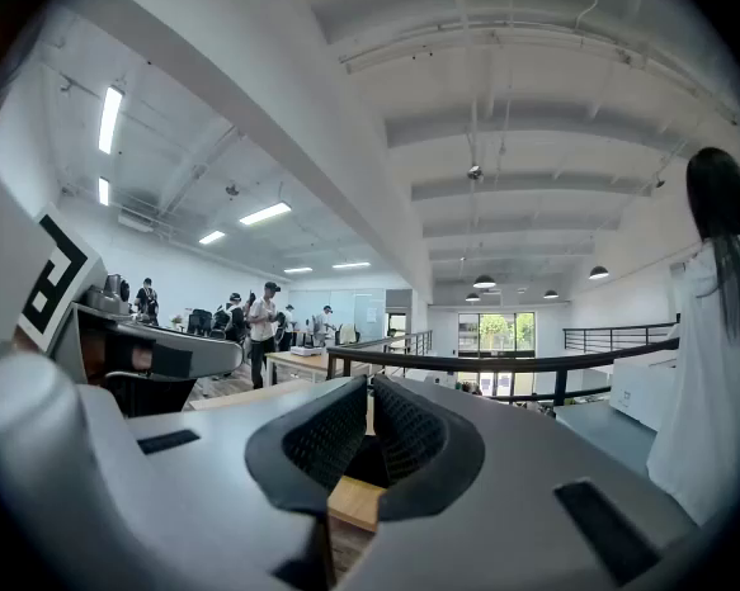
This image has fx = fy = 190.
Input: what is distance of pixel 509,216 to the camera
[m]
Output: Roughly 3.63 m
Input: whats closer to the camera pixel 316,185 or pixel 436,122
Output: Pixel 316,185
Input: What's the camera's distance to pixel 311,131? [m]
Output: Roughly 0.97 m
